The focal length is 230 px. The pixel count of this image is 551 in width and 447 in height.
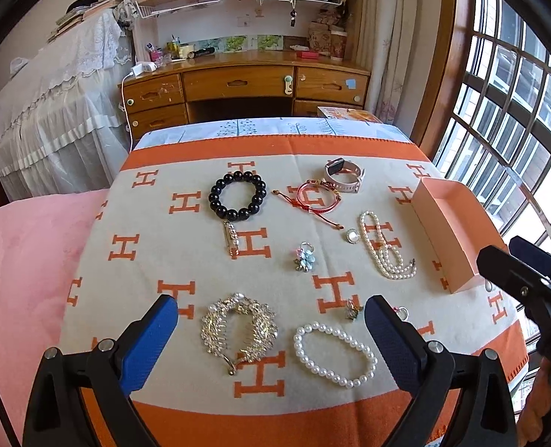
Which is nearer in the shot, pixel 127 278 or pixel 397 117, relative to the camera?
pixel 127 278

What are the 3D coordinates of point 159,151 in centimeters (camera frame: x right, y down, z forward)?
(-23.6, -15.1, 41.2)

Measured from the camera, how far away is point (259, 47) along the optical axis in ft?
3.69

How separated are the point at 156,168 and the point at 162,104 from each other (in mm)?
766

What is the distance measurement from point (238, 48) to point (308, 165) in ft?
4.22

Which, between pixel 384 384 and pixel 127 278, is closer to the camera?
pixel 384 384

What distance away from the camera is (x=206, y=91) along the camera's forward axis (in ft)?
2.88

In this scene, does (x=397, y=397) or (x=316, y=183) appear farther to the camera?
(x=316, y=183)

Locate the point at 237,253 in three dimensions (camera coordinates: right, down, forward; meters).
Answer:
(-0.043, 0.034, 0.261)

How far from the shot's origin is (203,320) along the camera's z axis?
206 mm

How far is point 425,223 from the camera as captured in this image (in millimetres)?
292

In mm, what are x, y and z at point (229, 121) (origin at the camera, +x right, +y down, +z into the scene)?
(-106, -240, 496)

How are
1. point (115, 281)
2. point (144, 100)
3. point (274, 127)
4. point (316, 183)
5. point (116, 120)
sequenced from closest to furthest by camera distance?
point (115, 281) → point (316, 183) → point (274, 127) → point (144, 100) → point (116, 120)

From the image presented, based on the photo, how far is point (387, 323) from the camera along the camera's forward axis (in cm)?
8.3

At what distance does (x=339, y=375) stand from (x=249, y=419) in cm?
9.3

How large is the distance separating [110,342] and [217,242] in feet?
0.69

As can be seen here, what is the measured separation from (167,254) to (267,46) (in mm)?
1445

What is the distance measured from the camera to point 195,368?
0.17m

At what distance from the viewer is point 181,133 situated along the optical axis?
1.520 ft

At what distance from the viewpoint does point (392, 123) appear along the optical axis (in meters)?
0.95

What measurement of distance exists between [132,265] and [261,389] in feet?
0.68

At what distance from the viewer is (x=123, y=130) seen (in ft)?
3.24

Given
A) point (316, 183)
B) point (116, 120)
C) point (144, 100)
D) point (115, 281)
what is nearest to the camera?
point (115, 281)
